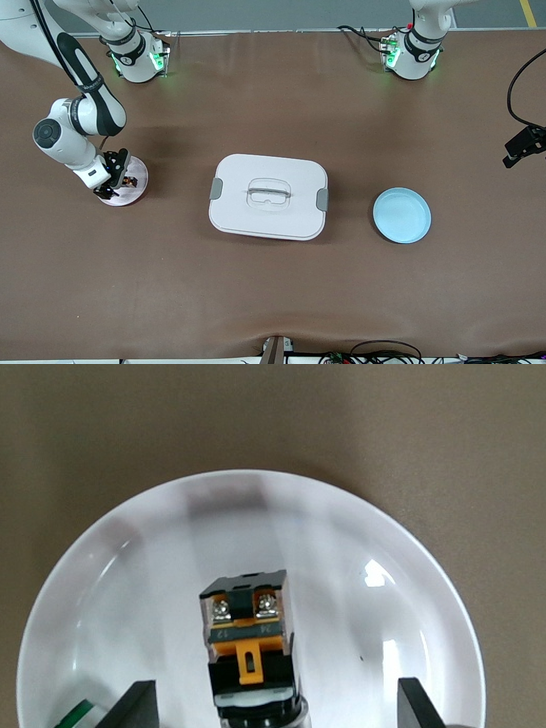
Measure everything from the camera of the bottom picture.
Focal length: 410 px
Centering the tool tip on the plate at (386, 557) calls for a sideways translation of 4.4 cm to the right.
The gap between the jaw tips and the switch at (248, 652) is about 3.3 cm.
